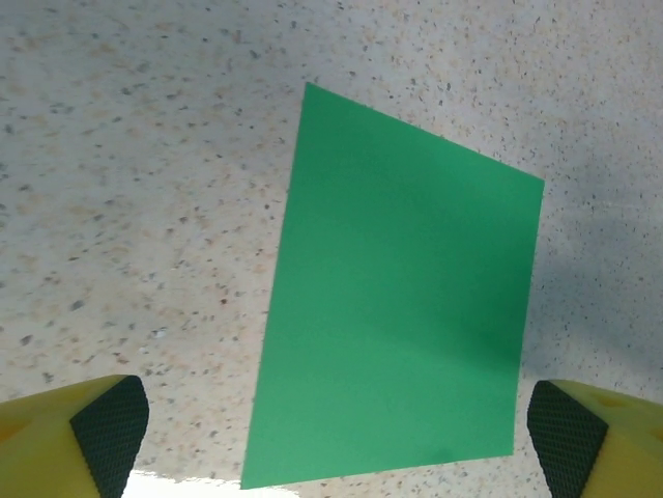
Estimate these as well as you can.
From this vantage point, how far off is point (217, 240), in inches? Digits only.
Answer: 6.8
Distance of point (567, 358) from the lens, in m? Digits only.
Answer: 0.306
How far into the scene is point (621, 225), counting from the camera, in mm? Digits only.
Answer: 339
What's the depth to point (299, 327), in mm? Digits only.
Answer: 192
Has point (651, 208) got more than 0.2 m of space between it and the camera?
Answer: Yep
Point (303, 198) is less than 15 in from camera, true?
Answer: Yep
